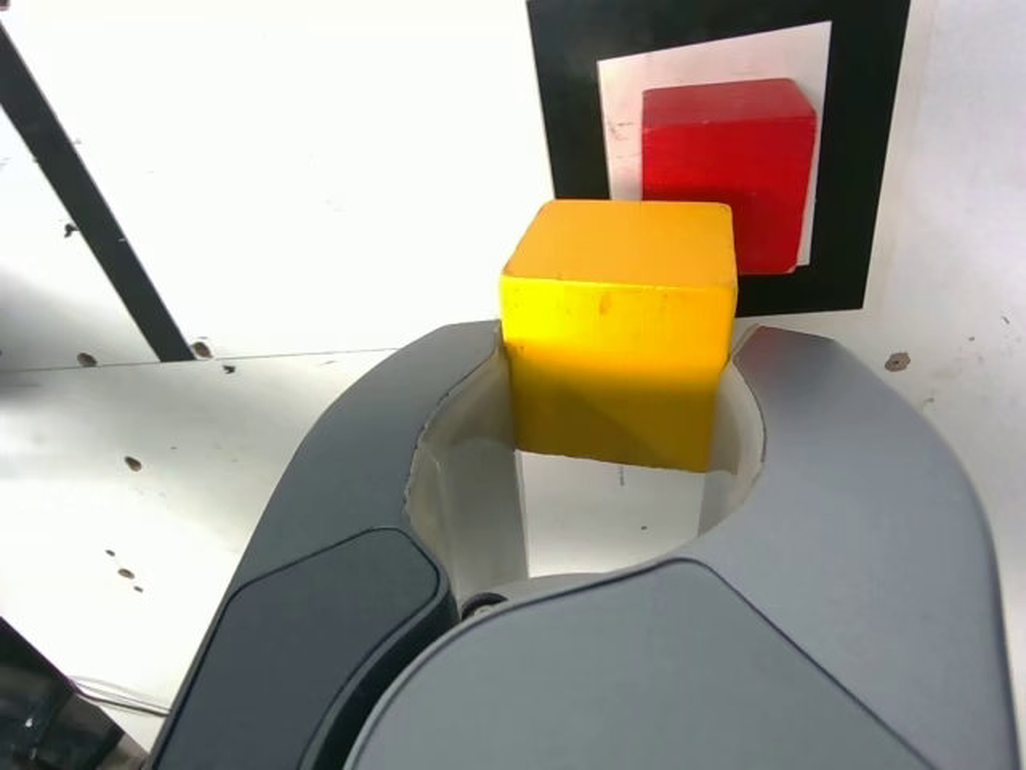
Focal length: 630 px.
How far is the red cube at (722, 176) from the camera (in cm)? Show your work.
Real span ≈ 3.9 cm
Opposite edges: (643, 176), (808, 176)
Apparent span = 808 - 643 = 165 px
Distance from the camera = focal length * real span / apparent span = 630 * 3.9 / 165 = 14.9 cm
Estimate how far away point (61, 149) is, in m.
0.226
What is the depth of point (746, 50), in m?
0.169
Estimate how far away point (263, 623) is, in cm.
6.6
